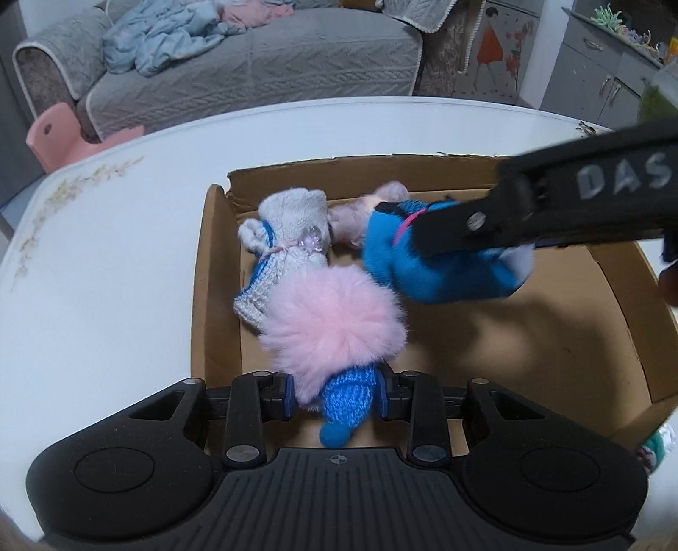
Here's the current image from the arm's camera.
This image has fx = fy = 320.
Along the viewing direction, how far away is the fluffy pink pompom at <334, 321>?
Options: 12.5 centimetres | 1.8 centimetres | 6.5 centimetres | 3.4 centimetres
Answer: 12.5 centimetres
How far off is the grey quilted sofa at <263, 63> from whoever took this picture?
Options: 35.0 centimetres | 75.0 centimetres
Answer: 75.0 centimetres
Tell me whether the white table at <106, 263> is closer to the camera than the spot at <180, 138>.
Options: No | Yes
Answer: Yes
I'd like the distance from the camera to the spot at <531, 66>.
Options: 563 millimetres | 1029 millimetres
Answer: 1029 millimetres
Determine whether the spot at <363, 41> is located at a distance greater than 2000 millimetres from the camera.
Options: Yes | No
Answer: No
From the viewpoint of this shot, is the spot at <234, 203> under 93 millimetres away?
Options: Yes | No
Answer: No
